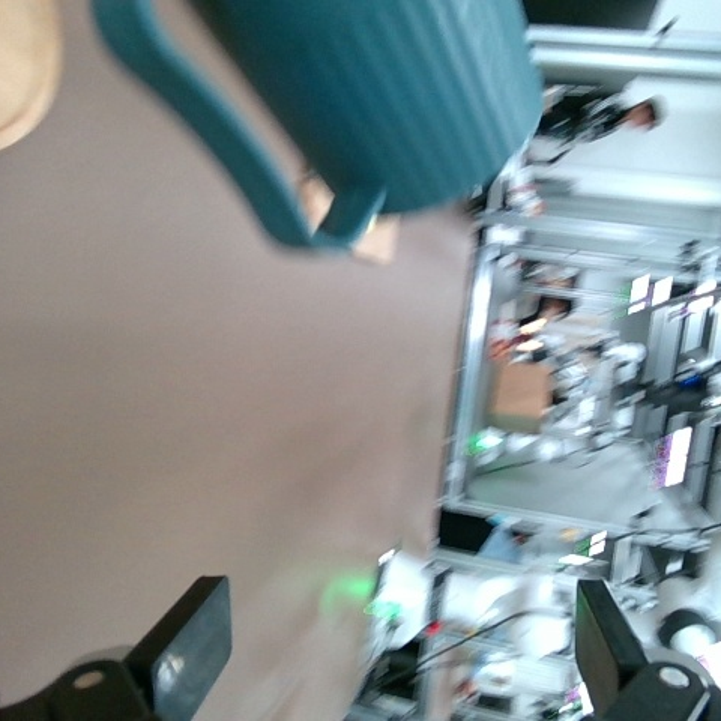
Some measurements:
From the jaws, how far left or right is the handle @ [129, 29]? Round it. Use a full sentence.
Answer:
To line the gripper up with the handle @ [129, 29], it needs to move 6 cm to the left.
